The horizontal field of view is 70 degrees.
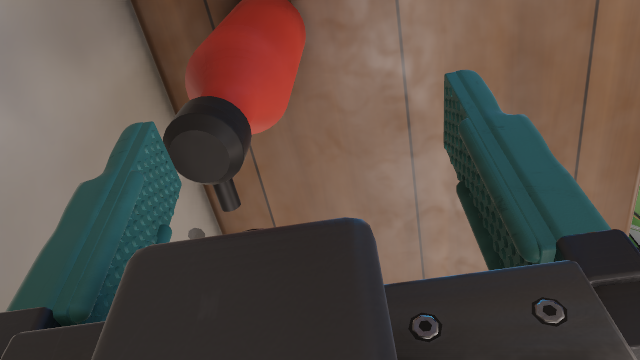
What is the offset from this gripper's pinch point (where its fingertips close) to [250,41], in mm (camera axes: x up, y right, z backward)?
(58, -31, -88)

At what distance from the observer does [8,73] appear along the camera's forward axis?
22.8 cm

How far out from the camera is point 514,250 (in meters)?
0.102

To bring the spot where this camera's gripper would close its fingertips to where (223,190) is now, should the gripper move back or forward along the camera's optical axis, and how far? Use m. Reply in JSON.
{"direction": "forward", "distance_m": 0.059}

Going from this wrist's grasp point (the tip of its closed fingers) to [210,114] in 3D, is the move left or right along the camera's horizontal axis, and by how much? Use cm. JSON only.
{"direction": "left", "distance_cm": 4.0}

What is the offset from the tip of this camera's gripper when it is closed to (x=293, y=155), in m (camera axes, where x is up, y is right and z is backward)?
(0.006, -0.018, -0.255)

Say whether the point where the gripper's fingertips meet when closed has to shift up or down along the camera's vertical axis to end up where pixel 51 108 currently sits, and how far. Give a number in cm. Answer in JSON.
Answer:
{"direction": "up", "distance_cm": 2.3}

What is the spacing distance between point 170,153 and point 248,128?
1.43 inches

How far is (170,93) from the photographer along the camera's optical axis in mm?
387

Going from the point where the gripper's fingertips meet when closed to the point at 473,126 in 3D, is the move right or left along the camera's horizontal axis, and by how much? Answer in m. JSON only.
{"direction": "right", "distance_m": 0.046}

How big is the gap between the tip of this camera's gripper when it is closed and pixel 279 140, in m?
0.250

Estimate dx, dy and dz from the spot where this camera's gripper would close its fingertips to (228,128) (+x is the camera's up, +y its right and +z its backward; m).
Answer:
(0.005, -0.033, -0.036)

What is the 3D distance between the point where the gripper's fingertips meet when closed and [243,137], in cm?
5.2

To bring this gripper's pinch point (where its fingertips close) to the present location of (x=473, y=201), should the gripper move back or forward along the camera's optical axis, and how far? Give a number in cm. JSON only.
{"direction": "back", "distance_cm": 2.8}

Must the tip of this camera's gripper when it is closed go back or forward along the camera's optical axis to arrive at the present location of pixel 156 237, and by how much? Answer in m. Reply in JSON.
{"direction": "back", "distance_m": 0.018}

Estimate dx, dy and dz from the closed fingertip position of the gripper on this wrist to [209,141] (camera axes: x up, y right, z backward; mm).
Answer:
(0, -40, -34)

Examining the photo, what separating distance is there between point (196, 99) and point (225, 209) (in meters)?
0.054

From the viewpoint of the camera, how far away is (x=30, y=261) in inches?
8.90

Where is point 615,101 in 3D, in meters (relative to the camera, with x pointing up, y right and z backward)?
(0.063, 0.236, -0.368)
